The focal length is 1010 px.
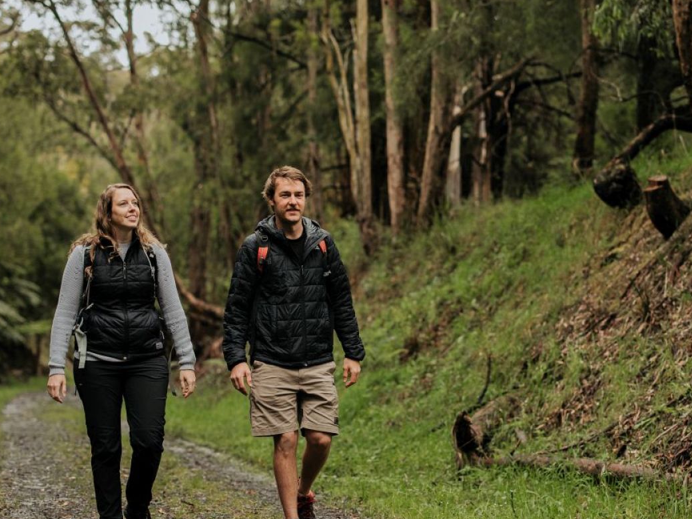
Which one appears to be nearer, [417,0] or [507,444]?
[507,444]

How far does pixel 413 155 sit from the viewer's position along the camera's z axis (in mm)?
20691

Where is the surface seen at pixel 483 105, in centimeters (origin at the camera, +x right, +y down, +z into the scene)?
(299, -335, 2179)

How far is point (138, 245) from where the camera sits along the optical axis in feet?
21.0

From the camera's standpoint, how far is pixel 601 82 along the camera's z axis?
53.1 feet

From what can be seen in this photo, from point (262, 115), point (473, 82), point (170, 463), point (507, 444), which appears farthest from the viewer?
point (262, 115)

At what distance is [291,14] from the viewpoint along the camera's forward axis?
89.7ft

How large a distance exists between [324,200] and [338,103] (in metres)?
9.87

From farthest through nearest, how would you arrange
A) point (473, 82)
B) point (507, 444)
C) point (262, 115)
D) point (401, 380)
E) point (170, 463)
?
point (262, 115), point (473, 82), point (401, 380), point (170, 463), point (507, 444)

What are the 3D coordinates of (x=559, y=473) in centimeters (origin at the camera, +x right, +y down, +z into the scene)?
(176, 176, 813)

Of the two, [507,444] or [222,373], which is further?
[222,373]

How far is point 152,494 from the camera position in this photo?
8632 millimetres

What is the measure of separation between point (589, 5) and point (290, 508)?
34.6ft

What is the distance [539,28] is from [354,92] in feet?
28.1

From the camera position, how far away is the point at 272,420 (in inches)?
251

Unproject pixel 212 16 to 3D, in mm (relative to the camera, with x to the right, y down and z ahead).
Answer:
(-3831, -7031, 29624)

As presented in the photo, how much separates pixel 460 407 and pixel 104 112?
20.5 meters

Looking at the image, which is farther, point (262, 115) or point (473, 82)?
point (262, 115)

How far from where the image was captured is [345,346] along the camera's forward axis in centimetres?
666

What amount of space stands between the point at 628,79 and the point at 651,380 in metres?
9.90

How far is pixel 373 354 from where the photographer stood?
1537 cm

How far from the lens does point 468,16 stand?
1722 cm

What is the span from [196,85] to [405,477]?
2305 cm
